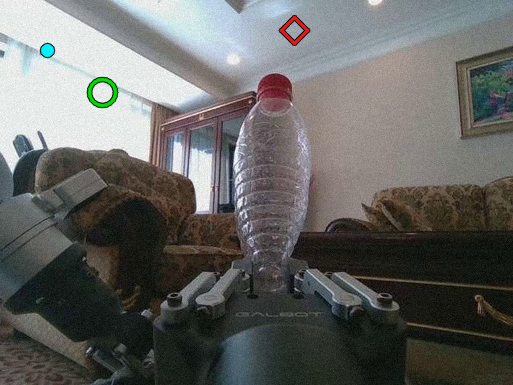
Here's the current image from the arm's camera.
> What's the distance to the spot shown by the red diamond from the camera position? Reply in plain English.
The spot shown by the red diamond has a depth from the camera of 302 cm.
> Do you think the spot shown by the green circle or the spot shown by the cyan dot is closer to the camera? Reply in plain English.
The nearer to the camera, of the spot shown by the green circle and the spot shown by the cyan dot, is the spot shown by the cyan dot.
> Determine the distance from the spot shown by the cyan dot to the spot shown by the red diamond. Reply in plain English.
The real-world distance between the spot shown by the cyan dot and the spot shown by the red diamond is approximately 245 cm.
